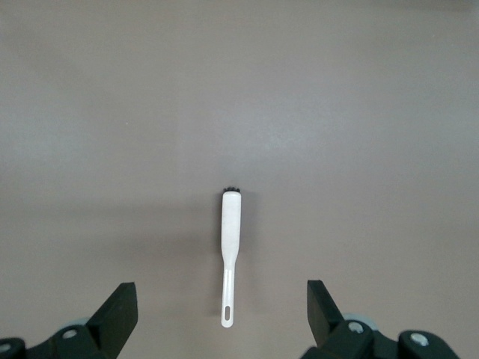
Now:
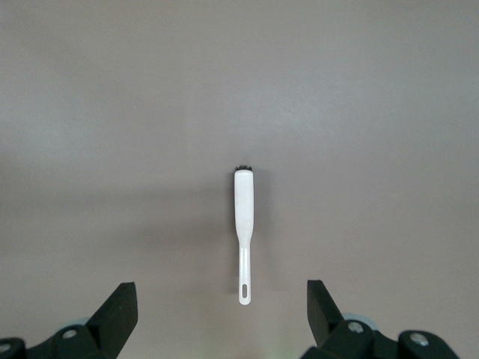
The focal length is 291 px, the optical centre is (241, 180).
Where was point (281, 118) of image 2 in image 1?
[270, 143]
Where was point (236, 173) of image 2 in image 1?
[225, 194]
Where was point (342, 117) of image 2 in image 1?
[328, 145]
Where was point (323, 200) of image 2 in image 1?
[308, 224]
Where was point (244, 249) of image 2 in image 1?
[228, 270]
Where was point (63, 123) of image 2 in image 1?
[53, 135]
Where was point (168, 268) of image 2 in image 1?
[150, 287]
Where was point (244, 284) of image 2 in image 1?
[227, 306]
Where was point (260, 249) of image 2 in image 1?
[244, 270]
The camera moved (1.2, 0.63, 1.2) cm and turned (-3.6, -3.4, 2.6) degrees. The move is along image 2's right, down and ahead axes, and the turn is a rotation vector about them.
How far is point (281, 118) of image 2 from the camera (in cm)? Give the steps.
Match in image 1: (270, 143)
Lens distortion: small
Corrected for the turn = (270, 143) rotated by (3.6, 3.4, -2.6) degrees = (286, 122)
Shift in x = 286 − 281 = 5 px, too small to triangulate
Depth by eye ≈ 62.0 cm
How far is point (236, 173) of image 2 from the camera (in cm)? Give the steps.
Match in image 1: (225, 194)
Lens distortion: small
Corrected for the turn = (225, 194) rotated by (3.6, 3.4, -2.6) degrees = (243, 176)
Shift in x = 243 − 236 = 7 px, too small to triangulate
Depth by eye ≈ 60.0 cm
